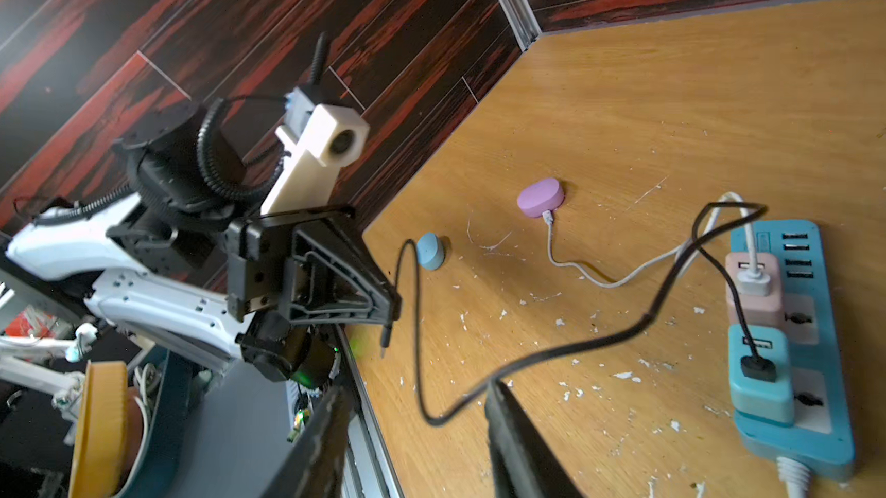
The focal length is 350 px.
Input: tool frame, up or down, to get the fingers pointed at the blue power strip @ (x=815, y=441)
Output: The gripper should go down.
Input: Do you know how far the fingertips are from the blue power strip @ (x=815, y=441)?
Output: Close to 10.3 in.
